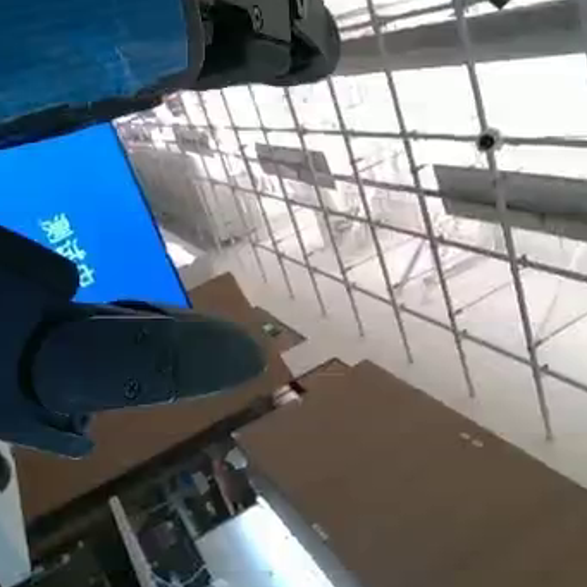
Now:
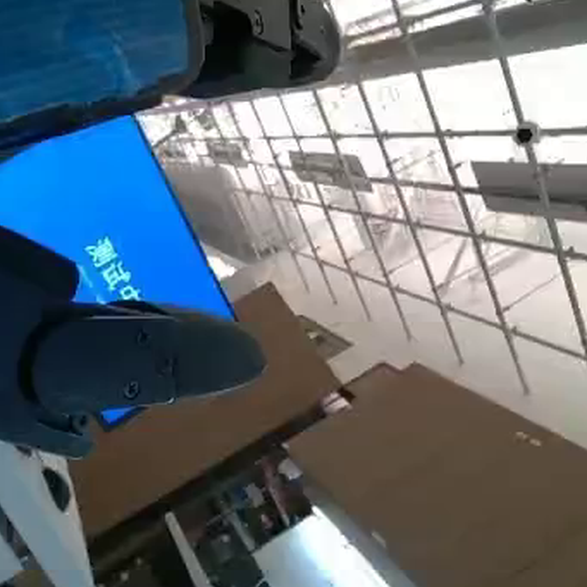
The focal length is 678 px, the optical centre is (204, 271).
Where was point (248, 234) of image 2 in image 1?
[210, 224]
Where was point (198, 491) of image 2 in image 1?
[145, 477]
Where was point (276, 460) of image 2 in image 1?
[224, 449]
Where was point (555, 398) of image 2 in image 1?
[498, 401]
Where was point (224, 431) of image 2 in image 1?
[174, 418]
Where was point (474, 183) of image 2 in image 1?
[435, 186]
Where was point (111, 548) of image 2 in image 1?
[53, 530]
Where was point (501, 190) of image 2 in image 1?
[461, 195]
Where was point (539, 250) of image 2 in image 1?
[493, 256]
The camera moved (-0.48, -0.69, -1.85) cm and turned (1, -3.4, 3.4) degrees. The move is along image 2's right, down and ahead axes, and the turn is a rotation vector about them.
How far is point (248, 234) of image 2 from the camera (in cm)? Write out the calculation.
Same point in image 1: (210, 224)
Lens distortion: small
Corrected for the turn = (210, 224) rotated by (-1, 3.4, -3.4) degrees = (248, 234)
Disparity in x = 248 − 248 = 0 px, too small to triangulate
Depth by eye ≈ 629.1 cm
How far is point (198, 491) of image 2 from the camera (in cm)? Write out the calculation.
Same point in image 1: (145, 477)
Lens distortion: small
Corrected for the turn = (145, 477) rotated by (-1, 3.4, -3.4) degrees = (198, 491)
Disparity in x = 198 − 198 = 0 px, too small to triangulate
Depth by eye ≈ 359.5 cm
